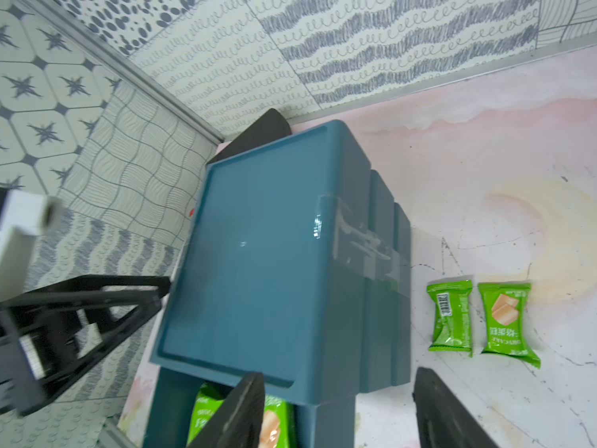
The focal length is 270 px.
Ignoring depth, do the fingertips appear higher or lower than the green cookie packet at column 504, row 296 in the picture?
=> lower
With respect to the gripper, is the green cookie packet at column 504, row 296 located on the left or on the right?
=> right
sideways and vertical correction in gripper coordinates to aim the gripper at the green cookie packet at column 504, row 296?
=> right: 0.191 metres and down: 0.107 metres
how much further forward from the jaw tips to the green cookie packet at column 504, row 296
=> about 0.181 metres
